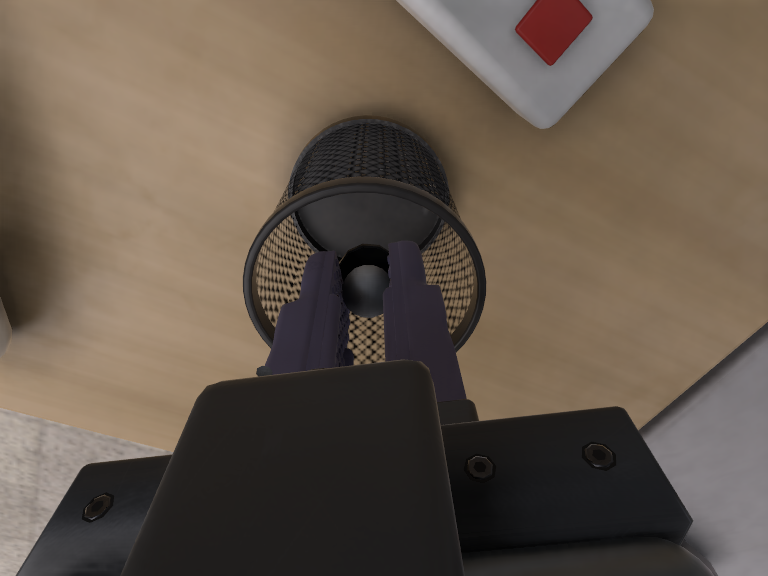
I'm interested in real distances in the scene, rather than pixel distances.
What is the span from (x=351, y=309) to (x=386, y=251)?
0.028 meters

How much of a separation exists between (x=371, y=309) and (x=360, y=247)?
27mm

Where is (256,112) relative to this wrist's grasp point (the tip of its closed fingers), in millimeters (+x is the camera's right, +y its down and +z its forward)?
(-55, -80, 46)

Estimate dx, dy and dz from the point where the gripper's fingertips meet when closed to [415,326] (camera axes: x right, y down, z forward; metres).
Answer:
(0.014, 0.013, -0.049)

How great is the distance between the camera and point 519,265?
0.252 metres

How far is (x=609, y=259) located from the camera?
0.823 feet

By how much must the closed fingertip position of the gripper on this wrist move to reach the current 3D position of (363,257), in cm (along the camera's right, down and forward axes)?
(-0.2, -0.8, 0.4)

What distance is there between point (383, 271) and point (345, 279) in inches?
0.53

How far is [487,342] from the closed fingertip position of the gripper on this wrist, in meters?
0.151

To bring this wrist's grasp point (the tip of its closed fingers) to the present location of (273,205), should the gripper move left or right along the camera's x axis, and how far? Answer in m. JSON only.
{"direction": "left", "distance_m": 0.053}

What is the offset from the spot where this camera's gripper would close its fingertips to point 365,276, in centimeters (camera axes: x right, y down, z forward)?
(0.0, 0.0, -1.3)

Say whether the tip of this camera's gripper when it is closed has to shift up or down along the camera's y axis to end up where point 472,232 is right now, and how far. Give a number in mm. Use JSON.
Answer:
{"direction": "up", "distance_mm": 28}

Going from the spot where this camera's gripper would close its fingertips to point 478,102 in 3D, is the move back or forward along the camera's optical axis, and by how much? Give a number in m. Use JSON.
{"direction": "forward", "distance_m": 0.045}

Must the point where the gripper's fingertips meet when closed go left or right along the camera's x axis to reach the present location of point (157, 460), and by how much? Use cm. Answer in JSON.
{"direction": "left", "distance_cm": 3.4}

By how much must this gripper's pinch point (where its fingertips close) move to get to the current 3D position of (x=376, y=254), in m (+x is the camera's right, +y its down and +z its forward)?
(0.003, -0.009, 0.003)

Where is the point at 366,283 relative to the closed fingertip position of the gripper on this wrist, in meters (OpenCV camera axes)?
(0.000, 0.002, -0.014)

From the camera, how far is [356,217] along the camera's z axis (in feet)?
0.758

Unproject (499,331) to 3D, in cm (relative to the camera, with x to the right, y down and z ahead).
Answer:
(7.5, 2.8, 27.9)

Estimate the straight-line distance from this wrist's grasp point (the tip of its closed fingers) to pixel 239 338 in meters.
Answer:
0.154

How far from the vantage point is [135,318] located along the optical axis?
10.58 inches
